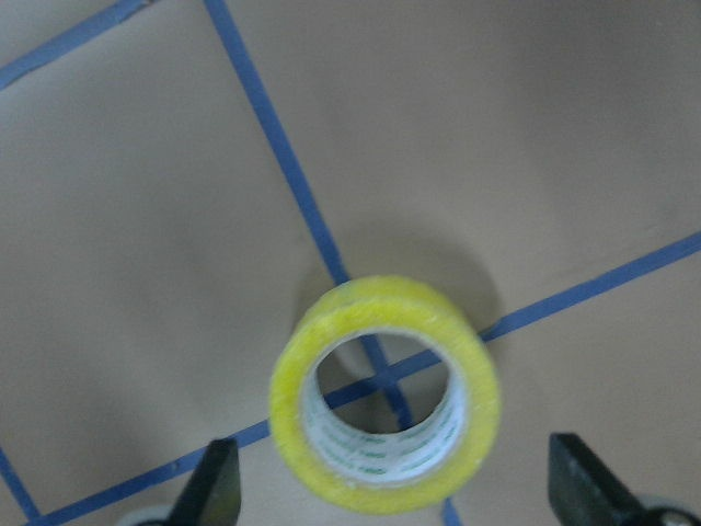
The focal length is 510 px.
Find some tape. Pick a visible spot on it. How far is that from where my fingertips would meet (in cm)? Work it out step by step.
Where the fingertips would meet: pixel (390, 448), depth ≈ 16.0 cm
Tape: pixel (386, 473), depth ≈ 25.3 cm
Forward = object depth - fingertip depth = 25.3 - 16.0 = 9.3 cm
Right of the fingertips ≈ 0.5 cm
Down from the fingertips ≈ 4.6 cm
Straight-line distance = √(forward² + right² + down²) = √(9.3² + 0.5² + 4.6²) = 10.4 cm
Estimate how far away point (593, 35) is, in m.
0.249
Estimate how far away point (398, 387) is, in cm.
28.6
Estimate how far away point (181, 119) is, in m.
0.262
